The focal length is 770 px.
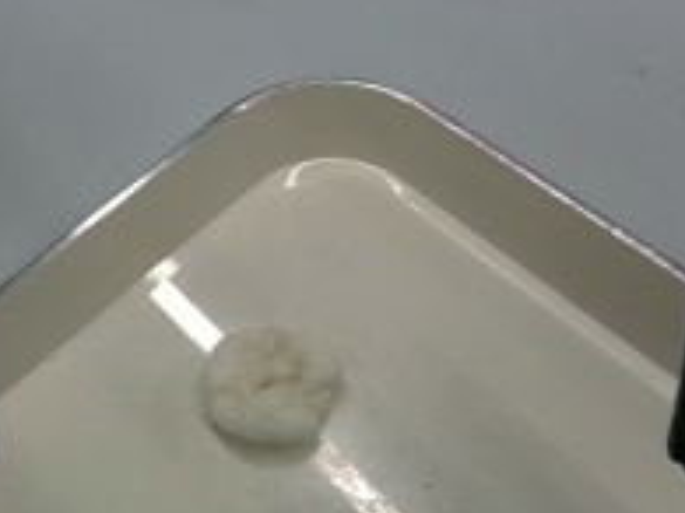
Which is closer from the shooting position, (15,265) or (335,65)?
(15,265)

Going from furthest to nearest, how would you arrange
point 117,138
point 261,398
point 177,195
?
1. point 117,138
2. point 177,195
3. point 261,398

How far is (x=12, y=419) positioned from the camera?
14.2 centimetres

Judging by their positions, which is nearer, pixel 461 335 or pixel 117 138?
pixel 461 335

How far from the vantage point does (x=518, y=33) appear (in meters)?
0.194

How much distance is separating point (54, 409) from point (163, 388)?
0.072ft

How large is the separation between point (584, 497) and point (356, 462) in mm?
39

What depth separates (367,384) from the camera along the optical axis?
0.474 feet

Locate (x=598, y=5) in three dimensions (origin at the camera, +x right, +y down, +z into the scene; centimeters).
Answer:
(6.3, -6.2, 19.8)

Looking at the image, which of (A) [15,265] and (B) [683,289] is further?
(A) [15,265]

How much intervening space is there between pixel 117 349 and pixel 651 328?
0.100 m

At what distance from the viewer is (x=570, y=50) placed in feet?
0.623

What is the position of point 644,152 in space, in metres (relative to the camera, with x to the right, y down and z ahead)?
(0.065, -0.022, 0.173)

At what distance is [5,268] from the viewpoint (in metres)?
0.162

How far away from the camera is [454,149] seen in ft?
0.509

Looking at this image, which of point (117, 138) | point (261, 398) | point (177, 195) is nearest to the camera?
point (261, 398)

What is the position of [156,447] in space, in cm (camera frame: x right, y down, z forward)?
(-3.5, 3.6, 13.9)

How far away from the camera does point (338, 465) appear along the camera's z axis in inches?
5.37

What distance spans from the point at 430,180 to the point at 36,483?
98 mm

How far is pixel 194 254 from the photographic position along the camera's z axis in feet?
0.528

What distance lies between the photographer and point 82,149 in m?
0.180

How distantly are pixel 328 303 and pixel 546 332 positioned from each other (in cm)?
4.2

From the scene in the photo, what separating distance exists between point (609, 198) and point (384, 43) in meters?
0.067
